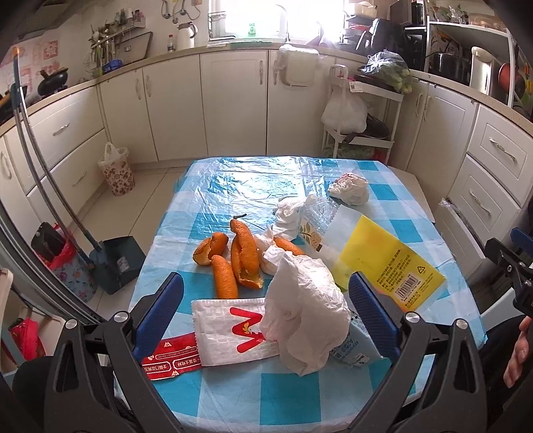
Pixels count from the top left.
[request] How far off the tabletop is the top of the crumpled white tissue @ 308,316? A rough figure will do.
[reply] About 85 mm
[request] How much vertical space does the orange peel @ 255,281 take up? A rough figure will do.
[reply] About 20 mm
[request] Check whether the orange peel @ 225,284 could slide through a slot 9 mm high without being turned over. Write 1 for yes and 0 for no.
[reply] 0
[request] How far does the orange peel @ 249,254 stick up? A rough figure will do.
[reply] About 32 mm
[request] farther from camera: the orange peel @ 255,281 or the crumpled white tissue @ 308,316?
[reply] The orange peel
